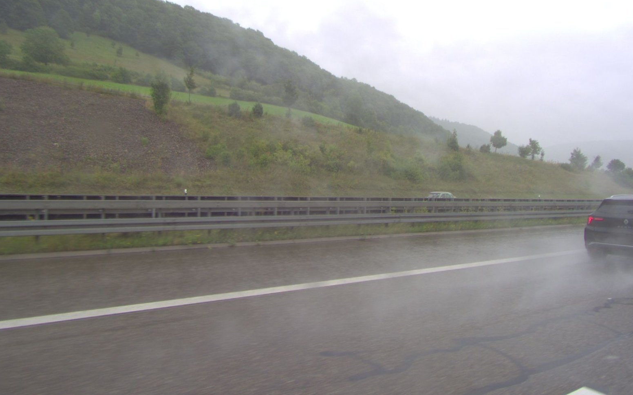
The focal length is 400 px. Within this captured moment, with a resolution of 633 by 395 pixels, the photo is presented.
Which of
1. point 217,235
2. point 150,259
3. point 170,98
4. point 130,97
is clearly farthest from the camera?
point 170,98

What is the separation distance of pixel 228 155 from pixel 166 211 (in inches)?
1047

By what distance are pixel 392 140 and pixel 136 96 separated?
37.8 metres

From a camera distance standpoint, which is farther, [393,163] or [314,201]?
[393,163]

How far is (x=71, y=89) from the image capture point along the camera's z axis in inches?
1711

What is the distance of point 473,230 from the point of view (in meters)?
17.2

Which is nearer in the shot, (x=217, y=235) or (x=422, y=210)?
(x=217, y=235)

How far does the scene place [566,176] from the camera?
7350 mm

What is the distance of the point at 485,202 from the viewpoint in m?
18.1

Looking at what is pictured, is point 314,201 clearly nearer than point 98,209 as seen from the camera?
No

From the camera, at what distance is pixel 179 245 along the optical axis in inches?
391

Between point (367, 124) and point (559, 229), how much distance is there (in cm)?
5910

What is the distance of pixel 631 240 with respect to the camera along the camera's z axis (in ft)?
24.9

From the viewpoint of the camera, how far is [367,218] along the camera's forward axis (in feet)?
45.0

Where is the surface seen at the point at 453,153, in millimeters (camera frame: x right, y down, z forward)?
(20809, -6509, 62522)

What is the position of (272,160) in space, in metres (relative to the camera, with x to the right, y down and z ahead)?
(-4.60, -3.72, 41.84)

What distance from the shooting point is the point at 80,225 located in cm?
872

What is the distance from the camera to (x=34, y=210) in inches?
384

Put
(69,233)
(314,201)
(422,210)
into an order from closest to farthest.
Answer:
(69,233), (314,201), (422,210)

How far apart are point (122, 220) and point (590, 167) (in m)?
10.1

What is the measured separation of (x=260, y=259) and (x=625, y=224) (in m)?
8.22

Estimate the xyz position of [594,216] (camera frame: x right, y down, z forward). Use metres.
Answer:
(5.34, 0.34, 8.12)

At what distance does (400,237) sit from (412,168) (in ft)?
125
